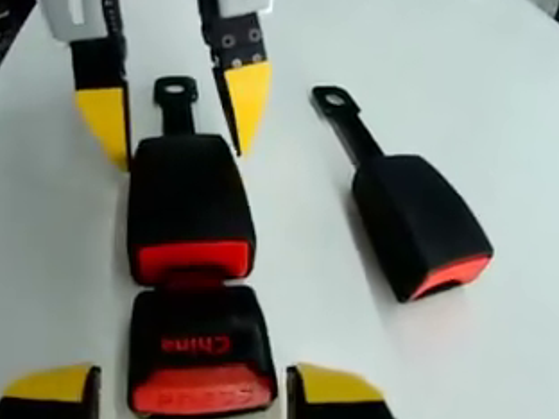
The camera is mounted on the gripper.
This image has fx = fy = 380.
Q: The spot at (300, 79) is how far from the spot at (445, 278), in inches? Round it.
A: 7
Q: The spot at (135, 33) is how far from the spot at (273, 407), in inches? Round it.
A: 12
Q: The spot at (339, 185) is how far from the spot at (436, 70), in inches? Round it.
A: 8
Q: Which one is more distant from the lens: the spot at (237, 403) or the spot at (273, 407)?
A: spot at (273, 407)
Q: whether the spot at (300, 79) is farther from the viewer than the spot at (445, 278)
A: Yes
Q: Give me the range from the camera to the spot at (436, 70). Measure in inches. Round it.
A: 13
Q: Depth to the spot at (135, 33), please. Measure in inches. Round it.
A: 11
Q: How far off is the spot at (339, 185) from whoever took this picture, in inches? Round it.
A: 8
